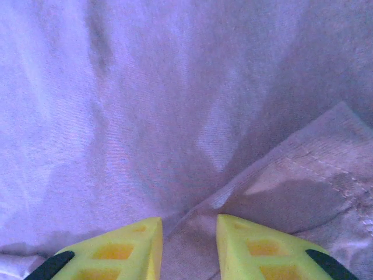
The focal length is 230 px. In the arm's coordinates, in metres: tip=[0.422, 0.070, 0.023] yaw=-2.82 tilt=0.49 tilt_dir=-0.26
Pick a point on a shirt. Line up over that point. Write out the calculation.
Shirt: pixel (274, 164)
Spot straight below the gripper: (196, 218)
Gap right in the picture ≈ 0.030 m
Gap up in the picture ≈ 0.028 m
Picture right, in the arm's axes = (cos(yaw), sin(yaw)) = (cos(-2.82), sin(-2.82)) = (-0.949, -0.316)
Picture up, in the arm's axes = (-sin(yaw), cos(yaw)) = (0.316, -0.949)
Move = gap right * picture right + gap up * picture up = 0.030 * (-0.949, -0.316) + 0.028 * (0.316, -0.949) = (-0.020, -0.036) m
Target = tip + move = (0.422, 0.070) + (-0.020, -0.036) = (0.402, 0.034) m
Distance to move = sqrt((-0.020)^2 + (-0.036)^2) = 0.041 m
Lined up before moving (within 0.02 m)? 0.041 >= 0.02, so no
